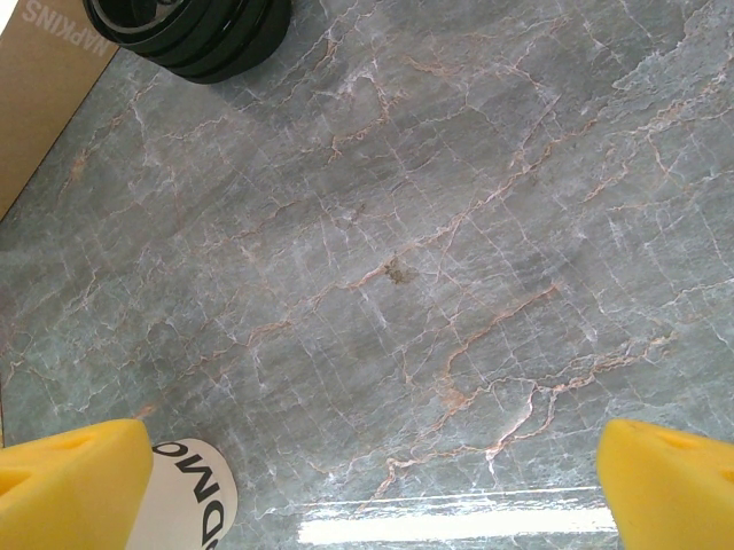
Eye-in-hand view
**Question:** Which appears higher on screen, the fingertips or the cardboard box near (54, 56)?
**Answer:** The cardboard box near (54, 56)

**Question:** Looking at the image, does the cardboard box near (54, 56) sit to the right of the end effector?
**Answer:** No

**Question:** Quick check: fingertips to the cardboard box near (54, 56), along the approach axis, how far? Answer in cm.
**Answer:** Roughly 22.6 cm

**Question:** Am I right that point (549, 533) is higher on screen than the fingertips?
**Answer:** No

